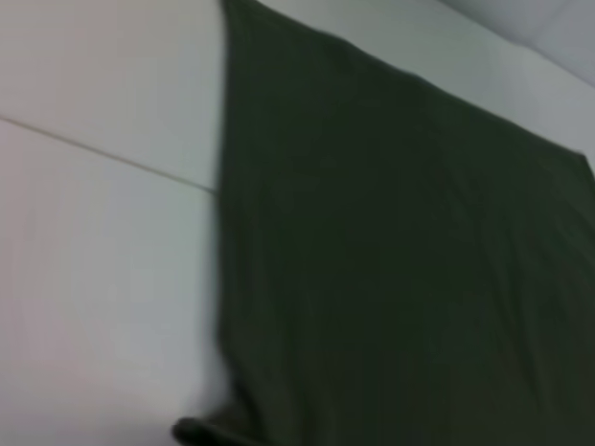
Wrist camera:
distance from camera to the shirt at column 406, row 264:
43.1 cm
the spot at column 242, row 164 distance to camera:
40.5 cm
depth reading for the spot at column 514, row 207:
57.5 cm
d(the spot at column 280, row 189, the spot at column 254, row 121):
6.6 cm
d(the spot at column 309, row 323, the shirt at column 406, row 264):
11.6 cm
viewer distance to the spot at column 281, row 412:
29.8 cm
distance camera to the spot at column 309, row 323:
34.6 cm
